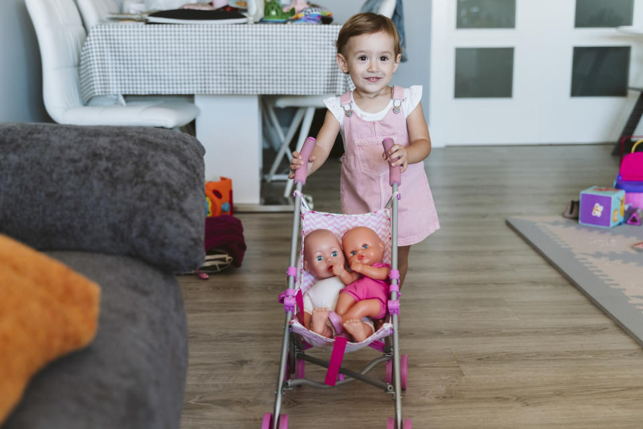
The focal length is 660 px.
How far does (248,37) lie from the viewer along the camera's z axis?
2.70m

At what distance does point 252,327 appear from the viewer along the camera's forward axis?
6.11 ft

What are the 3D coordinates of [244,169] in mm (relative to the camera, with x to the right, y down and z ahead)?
(-356, -207, 3057)

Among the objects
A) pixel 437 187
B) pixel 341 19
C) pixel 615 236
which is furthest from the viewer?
pixel 341 19

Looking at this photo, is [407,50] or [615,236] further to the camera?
[407,50]

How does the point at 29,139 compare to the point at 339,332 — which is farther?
the point at 339,332

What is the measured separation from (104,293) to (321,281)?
647mm

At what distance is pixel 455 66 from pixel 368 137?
132 inches

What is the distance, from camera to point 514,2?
4.69m

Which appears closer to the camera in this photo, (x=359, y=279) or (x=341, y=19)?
(x=359, y=279)

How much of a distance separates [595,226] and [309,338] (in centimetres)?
190

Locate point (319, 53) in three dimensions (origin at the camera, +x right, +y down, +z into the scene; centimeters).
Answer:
(-1, -66, 271)

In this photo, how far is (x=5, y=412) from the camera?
0.61 m

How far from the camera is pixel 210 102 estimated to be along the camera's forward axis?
9.79 ft

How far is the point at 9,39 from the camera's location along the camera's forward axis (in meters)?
2.73

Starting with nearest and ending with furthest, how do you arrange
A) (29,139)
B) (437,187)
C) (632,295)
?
1. (29,139)
2. (632,295)
3. (437,187)

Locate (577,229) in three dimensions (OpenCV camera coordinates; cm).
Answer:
(107, 6, 277)

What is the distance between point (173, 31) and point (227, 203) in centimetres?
73

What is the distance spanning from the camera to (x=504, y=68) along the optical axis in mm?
4844

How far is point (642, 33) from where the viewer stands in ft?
14.2

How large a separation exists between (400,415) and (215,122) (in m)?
2.03

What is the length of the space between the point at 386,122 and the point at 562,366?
75cm

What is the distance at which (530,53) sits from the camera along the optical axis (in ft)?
15.8
